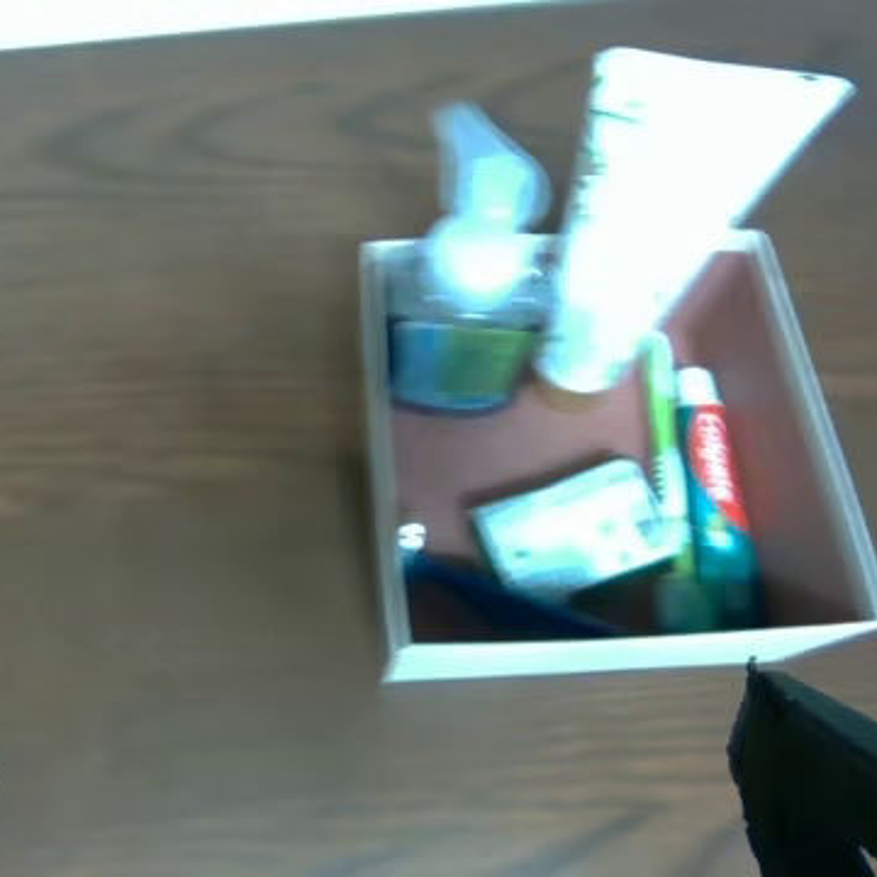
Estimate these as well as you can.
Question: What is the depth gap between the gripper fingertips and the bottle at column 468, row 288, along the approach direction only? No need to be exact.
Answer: 10 in

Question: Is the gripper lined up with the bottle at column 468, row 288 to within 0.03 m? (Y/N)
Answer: N

